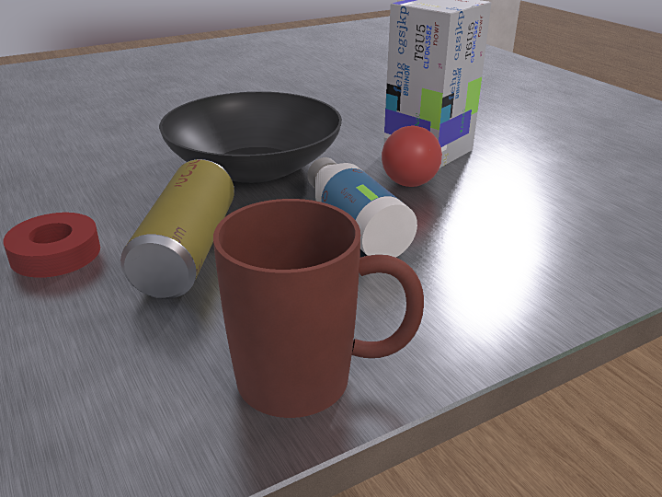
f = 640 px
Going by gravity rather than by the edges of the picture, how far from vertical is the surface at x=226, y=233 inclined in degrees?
0 degrees.

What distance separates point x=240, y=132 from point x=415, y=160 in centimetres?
21.2 cm.

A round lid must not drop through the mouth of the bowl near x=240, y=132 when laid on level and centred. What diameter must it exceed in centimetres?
17.1 cm.

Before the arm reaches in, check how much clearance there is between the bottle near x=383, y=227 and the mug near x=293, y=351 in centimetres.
9.4 cm.

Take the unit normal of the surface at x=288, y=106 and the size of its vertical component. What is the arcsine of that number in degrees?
31 degrees.

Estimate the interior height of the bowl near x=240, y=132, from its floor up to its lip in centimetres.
4.6 cm.

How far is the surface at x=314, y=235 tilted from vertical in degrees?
1 degree.

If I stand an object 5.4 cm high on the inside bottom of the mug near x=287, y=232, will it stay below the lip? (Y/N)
Y.

